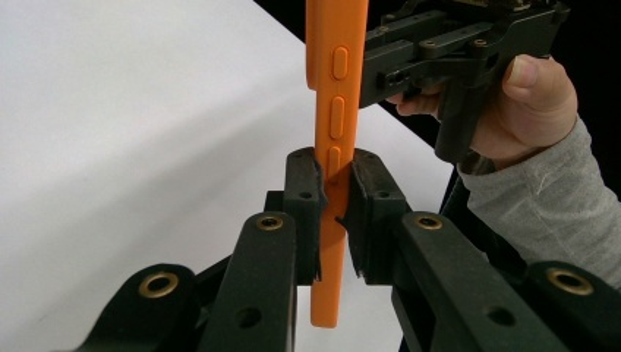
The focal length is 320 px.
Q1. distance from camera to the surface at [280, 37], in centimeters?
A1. 49.0 centimeters

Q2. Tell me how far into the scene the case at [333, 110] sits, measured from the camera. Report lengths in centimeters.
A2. 9.4 centimeters

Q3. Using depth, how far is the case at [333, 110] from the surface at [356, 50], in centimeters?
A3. 1.8 centimeters

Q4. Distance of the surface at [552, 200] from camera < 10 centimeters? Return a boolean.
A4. false

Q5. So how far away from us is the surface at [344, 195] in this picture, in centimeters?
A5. 10.7 centimeters

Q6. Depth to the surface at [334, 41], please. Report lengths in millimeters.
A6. 87 millimeters

